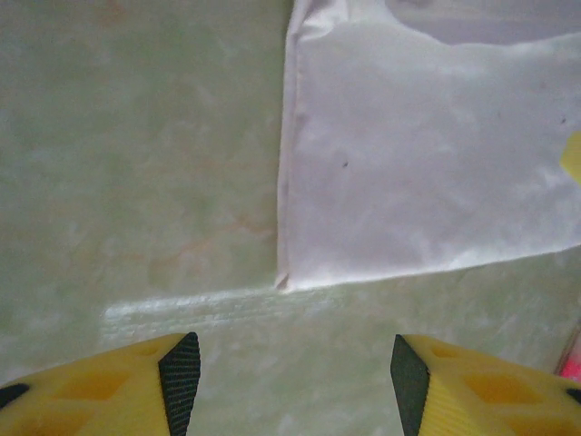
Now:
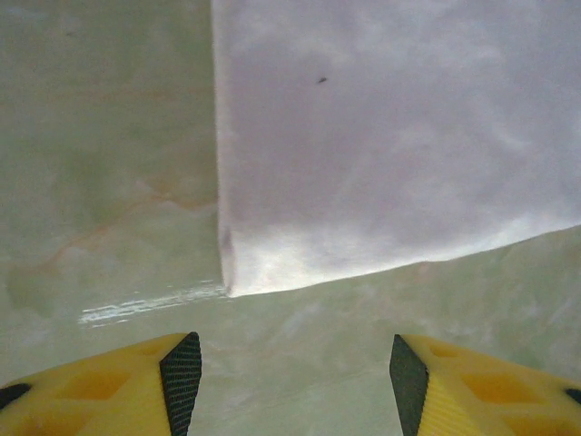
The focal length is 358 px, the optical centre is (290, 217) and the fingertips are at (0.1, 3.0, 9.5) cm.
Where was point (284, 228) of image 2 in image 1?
[320, 249]
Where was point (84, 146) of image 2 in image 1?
[201, 194]
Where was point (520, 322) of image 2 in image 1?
[474, 328]
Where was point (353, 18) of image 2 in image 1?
[363, 131]
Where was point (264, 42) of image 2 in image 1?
[313, 144]
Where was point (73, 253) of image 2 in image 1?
[187, 254]
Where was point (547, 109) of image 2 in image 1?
[487, 182]
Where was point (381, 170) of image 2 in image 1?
[379, 217]
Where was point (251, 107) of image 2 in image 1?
[303, 179]
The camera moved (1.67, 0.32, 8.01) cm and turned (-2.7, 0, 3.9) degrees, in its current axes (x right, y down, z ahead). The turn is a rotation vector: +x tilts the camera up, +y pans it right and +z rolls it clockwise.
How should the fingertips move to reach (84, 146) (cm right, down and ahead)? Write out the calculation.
Match in image 1: (201, 194)
Lens distortion: small
Corrected for the turn = (201, 194) rotated by (2.7, 0, -3.9) degrees = (199, 183)
Shift in x = 199 - 84 = 115 px
Pixels from centre = 199 - 290 = -91 px
Depth = (focal length * move right - pixels from centre * move ahead) / shift = (358 * 1.67 - (-91) * 8.01) / 115 = (597.86 - (-728.91)) / 115 = 1326.77 / 115 = 11.5 cm
Right of the camera = (x - centre x) * depth / focal length = (84 - 290) * 11.5 / 358 = -6.6 cm
Down from the camera = (y - centre y) * depth / focal length = (146 - 217) * 11.5 / 358 = -2.3 cm
From the fingertips = (right, down, depth) - fingertips = (-6.6, -2.3, 11.5) - (0.1, 3.0, 9.5) = (-6.7, -5.3, 2.0) cm
Would the fingertips close on that exact spot? no
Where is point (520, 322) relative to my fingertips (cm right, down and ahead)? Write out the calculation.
Match in image 1: (474, 328)
Lens distortion: small
Corrected for the turn = (474, 328) rotated by (2.7, 0, -3.9) degrees = (478, 297)
Shift in x = 478 - 520 = -42 px
Pixels from centre = 478 - 290 = 188 px
Depth = (focal length * move right - pixels from centre * move ahead) / shift = (358 * 1.67 - 188 * 8.01) / (-42) = (597.86 - 1505.88) / (-42) = -908.02 / (-42) = 21.6 cm
Right of the camera ~ 14.0 cm
Down from the camera ~ 6.4 cm
From the fingertips = (right, down, depth) - fingertips = (14.0, 6.4, 21.6) - (0.1, 3.0, 9.5) = (13.9, 3.4, 12.1) cm
Would the fingertips close on that exact spot? no
